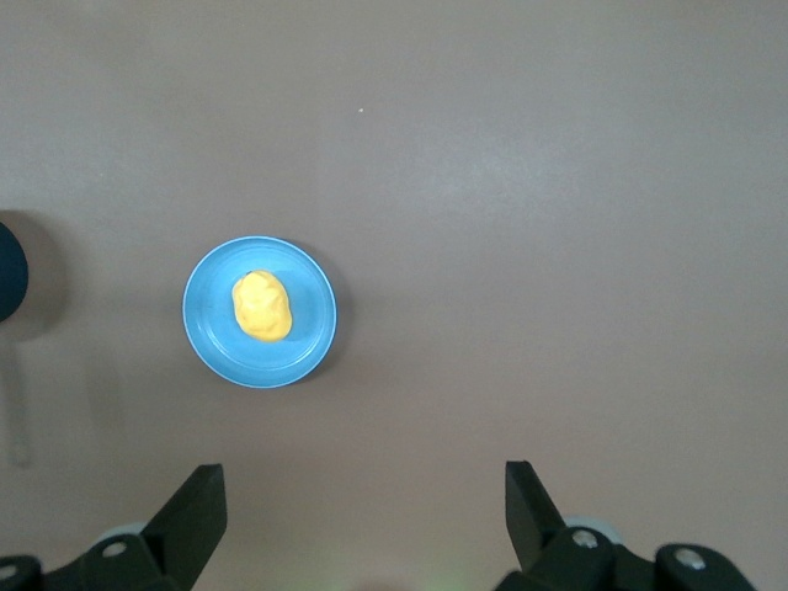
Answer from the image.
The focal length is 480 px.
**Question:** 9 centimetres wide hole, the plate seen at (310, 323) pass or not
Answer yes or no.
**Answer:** no

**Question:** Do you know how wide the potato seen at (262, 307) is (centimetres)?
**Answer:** 6.6

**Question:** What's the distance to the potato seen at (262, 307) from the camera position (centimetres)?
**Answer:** 57.3

